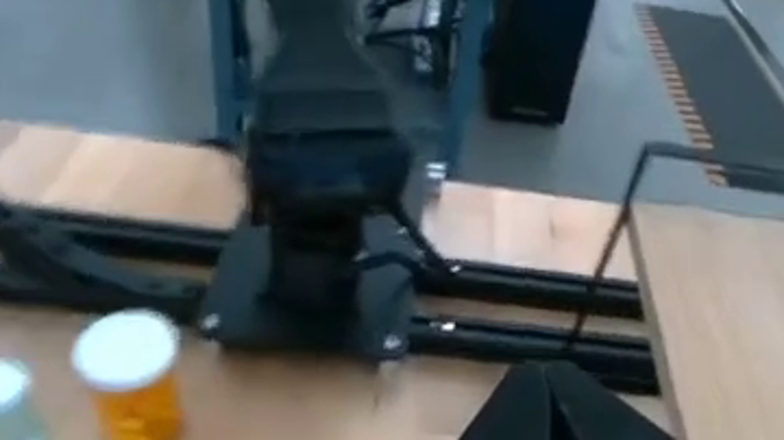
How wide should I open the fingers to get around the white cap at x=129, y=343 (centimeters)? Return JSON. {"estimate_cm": 4.8}
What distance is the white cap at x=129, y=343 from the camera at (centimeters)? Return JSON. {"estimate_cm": 34.2}
